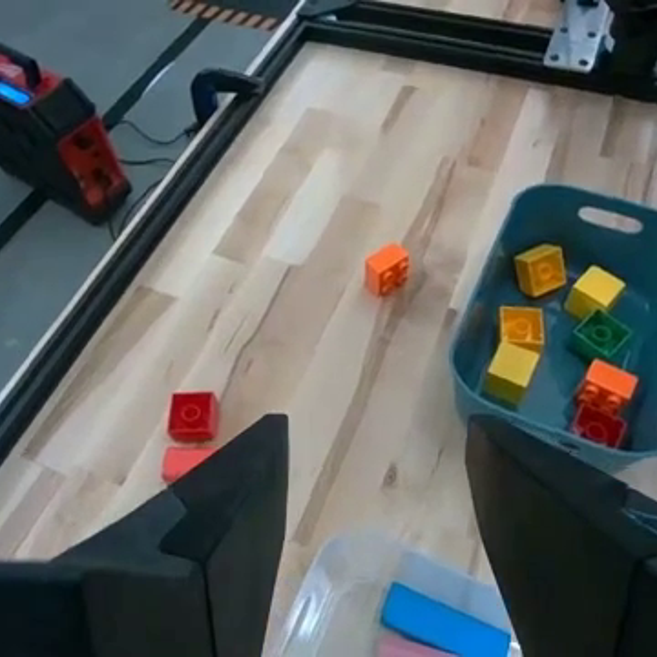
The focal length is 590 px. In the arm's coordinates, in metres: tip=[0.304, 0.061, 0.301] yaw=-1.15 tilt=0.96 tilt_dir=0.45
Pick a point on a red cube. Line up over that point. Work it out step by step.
Red cube: pixel (194, 418)
Spot straight below the gripper: (372, 654)
Gap right in the picture ≈ -0.123 m
Gap up in the picture ≈ 0.154 m
Picture right, in the arm's axes = (cos(yaw), sin(yaw)) = (cos(-1.15), sin(-1.15)) = (0.408, -0.913)
Picture up, in the arm's axes = (-sin(yaw), cos(yaw)) = (0.913, 0.408)
Move = gap right × picture right + gap up × picture up = -0.123 × (0.408, -0.913) + 0.154 × (0.913, 0.408) = (0.090, 0.175) m
Goal = tip + move = (0.304, 0.061) + (0.090, 0.175) = (0.394, 0.236) m
Length of the move = √(0.090² + 0.175²) = 0.197 m
Lined up already (within 0.02 m)? 0.197 ≥ 0.02, so no
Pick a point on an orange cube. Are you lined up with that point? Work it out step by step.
Orange cube: pixel (387, 265)
Spot straight below the gripper: (372, 654)
Gap right in the picture ≈ 0.026 m
Gap up in the picture ≈ 0.279 m
Picture right, in the arm's axes = (cos(yaw), sin(yaw)) = (cos(-1.15), sin(-1.15)) = (0.408, -0.913)
Picture up, in the arm's axes = (-sin(yaw), cos(yaw)) = (0.913, 0.408)
Move = gap right × picture right + gap up × picture up = 0.026 × (0.408, -0.913) + 0.279 × (0.913, 0.408) = (0.265, 0.090) m
Goal = tip + move = (0.304, 0.061) + (0.265, 0.090) = (0.569, 0.151) m
Length of the move = √(0.265² + 0.090²) = 0.280 m
Lined up (within 0.02 m)? 0.280 ≥ 0.02, so no
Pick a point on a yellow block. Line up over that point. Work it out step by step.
Yellow block: pixel (595, 292)
Spot straight below the gripper: (372, 654)
Gap right in the picture ≈ 0.183 m
Gap up in the picture ≈ 0.240 m
Picture right, in the arm's axes = (cos(yaw), sin(yaw)) = (cos(-1.15), sin(-1.15)) = (0.408, -0.913)
Picture up, in the arm's axes = (-sin(yaw), cos(yaw)) = (0.913, 0.408)
Move = gap right × picture right + gap up × picture up = 0.183 × (0.408, -0.913) + 0.240 × (0.913, 0.408) = (0.294, -0.069) m
Goal = tip + move = (0.304, 0.061) + (0.294, -0.069) = (0.598, -0.008) m
Length of the move = √(0.294² + (-0.069)²) = 0.302 m
Lined up already (within 0.02 m)? 0.302 ≥ 0.02, so no
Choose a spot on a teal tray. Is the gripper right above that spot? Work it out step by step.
Teal tray: pixel (656, 252)
Spot straight below the gripper: (372, 654)
Gap right in the picture ≈ 0.232 m
Gap up in the picture ≈ 0.266 m
Picture right, in the arm's axes = (cos(yaw), sin(yaw)) = (cos(-1.15), sin(-1.15)) = (0.408, -0.913)
Picture up, in the arm's axes = (-sin(yaw), cos(yaw)) = (0.913, 0.408)
Move = gap right × picture right + gap up × picture up = 0.232 × (0.408, -0.913) + 0.266 × (0.913, 0.408) = (0.338, -0.103) m
Goal = tip + move = (0.304, 0.061) + (0.338, -0.103) = (0.642, -0.042) m
Length of the move = √(0.338² + (-0.103)²) = 0.353 m
Lined up (within 0.02 m)? 0.353 ≥ 0.02, so no
